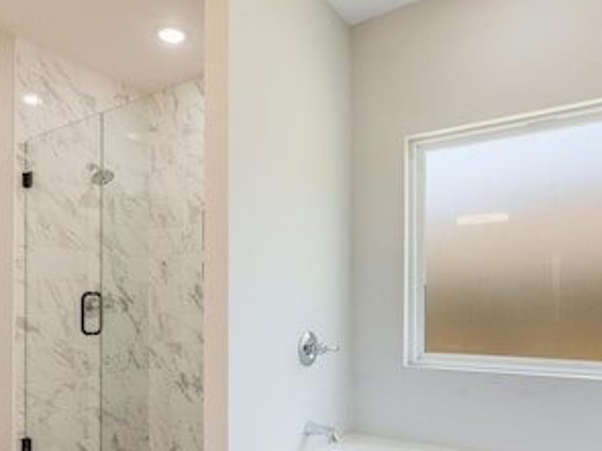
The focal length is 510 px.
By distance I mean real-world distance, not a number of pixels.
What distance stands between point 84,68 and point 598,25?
286 centimetres

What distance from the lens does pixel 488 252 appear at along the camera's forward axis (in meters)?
2.61

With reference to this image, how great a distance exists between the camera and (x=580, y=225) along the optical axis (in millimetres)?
2435

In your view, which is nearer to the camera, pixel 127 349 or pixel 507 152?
pixel 507 152

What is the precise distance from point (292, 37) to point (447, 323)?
1.57 meters

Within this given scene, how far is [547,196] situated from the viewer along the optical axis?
2.51 meters

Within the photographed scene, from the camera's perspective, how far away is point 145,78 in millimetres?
3626

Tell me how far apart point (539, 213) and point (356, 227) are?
2.89 feet

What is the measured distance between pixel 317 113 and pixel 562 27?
1.11m

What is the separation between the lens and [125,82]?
12.1ft

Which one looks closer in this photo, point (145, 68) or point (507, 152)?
point (507, 152)

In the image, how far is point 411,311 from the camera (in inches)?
107

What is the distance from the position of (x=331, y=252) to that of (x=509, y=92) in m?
1.09

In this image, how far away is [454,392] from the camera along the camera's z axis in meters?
2.47

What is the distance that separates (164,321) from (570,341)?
7.47 feet

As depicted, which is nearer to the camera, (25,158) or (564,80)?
(564,80)

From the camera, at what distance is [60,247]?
121 inches

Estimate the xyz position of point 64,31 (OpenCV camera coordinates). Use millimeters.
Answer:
(-1361, -1069, 3013)

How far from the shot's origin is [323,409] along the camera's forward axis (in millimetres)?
2477

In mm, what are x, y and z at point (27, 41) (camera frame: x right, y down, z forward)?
(-1632, -1054, 3108)

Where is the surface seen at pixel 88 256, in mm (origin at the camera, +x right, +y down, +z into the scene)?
(-1362, 214, 3171)
